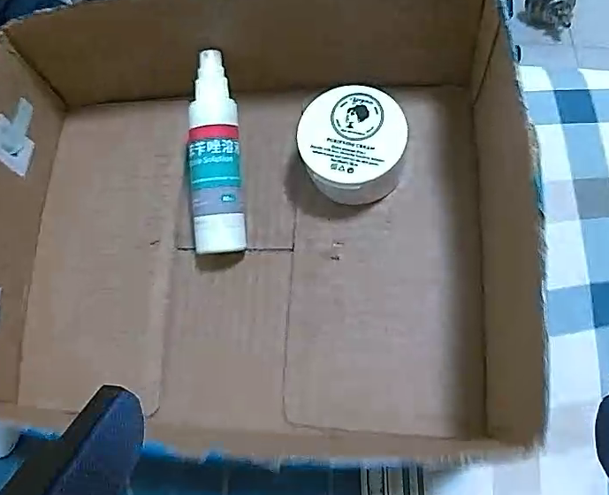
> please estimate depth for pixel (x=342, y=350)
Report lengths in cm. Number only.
32
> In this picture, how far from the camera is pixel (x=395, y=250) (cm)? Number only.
33
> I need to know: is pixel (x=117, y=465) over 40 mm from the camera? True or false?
true
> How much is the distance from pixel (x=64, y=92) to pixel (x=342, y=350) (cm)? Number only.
29
